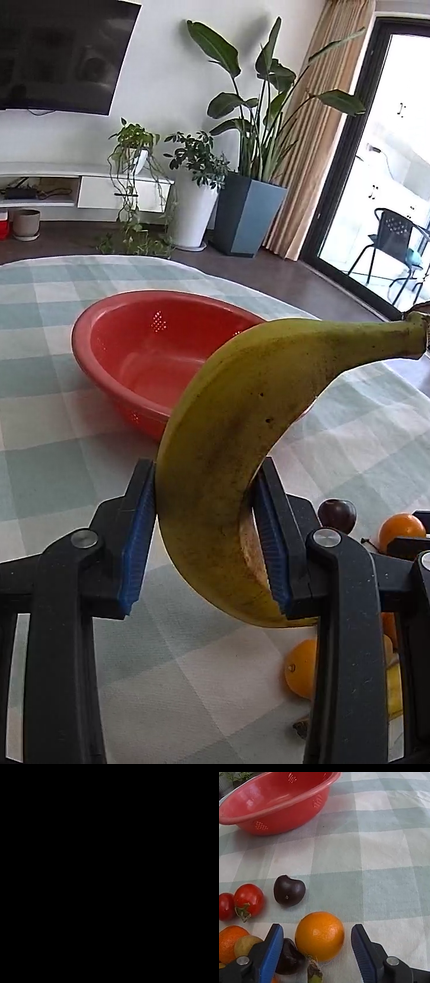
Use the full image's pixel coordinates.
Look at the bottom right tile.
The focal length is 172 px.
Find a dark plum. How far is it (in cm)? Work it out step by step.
Location: (289, 890)
Endpoints: (273, 886), (303, 897)
Size in pixels = sqrt((303 - 273)^2 + (897 - 886)^2) = 32 px
Physical size ≈ 3.0 cm
Depth = focal length * physical size / size in pixels = 172 * 3.0 / 32 = 16.1 cm
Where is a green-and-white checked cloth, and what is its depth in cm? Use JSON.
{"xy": [413, 858], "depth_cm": 15.6}
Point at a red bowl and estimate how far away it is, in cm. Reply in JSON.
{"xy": [279, 797], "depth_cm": 28.9}
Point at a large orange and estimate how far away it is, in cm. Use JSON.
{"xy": [320, 935], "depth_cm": 11.3}
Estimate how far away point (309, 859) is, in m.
0.191
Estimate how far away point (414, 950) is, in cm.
11.2
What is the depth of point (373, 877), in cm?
15.8
